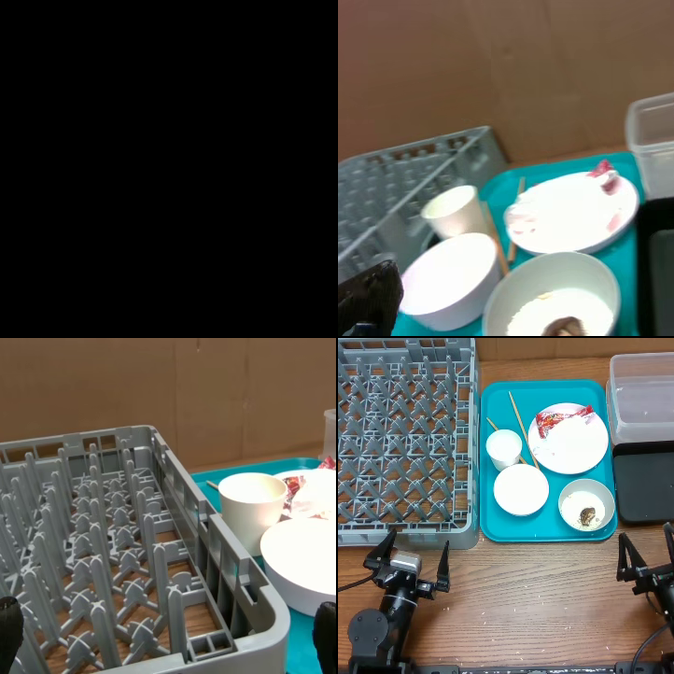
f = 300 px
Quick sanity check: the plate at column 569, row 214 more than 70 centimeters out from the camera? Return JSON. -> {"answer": false}
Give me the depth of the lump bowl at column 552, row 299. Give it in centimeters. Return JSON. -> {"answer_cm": 30.8}
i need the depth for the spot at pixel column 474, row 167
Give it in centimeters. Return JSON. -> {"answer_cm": 60.2}
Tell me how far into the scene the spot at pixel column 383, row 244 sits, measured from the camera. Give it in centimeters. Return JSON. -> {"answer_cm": 41.3}
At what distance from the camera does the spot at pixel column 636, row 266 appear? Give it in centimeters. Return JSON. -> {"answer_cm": 27.3}
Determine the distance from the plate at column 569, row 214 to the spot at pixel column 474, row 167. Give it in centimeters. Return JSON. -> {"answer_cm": 23.4}
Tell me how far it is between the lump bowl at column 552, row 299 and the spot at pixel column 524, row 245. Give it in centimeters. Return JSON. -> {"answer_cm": 9.5}
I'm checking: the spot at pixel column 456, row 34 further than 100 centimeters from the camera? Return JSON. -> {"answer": false}
